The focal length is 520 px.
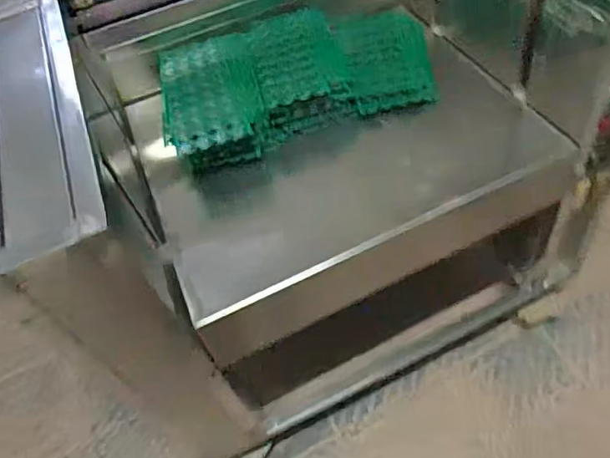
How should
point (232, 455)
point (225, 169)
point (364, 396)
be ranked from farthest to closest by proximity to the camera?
point (364, 396) → point (232, 455) → point (225, 169)

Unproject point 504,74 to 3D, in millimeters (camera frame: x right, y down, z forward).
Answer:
(390, -302, 977)

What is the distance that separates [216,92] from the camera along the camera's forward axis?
3.144 feet

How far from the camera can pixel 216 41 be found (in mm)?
1049

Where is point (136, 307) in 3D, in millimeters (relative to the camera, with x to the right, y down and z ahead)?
(-255, 116, 818)

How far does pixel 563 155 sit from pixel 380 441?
818 millimetres

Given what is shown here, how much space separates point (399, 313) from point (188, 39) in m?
0.84

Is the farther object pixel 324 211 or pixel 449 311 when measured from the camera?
pixel 449 311

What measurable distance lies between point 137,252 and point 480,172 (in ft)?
2.12

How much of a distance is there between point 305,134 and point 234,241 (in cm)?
23.5

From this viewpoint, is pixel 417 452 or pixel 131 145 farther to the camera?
pixel 417 452

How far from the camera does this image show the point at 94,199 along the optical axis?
0.59 metres

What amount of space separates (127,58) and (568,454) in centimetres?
134.7

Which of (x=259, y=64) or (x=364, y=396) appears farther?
(x=364, y=396)

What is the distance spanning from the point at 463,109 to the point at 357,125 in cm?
20.8

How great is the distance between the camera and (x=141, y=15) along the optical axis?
105.7cm

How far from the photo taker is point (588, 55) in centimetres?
74.5

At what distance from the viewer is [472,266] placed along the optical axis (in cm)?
136.3

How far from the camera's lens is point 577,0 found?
2.334 ft

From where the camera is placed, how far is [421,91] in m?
0.95

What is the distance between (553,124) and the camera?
873mm

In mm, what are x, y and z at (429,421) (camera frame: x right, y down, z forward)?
(315, 478, 1319)

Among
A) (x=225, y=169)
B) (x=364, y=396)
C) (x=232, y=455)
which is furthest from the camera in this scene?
(x=364, y=396)
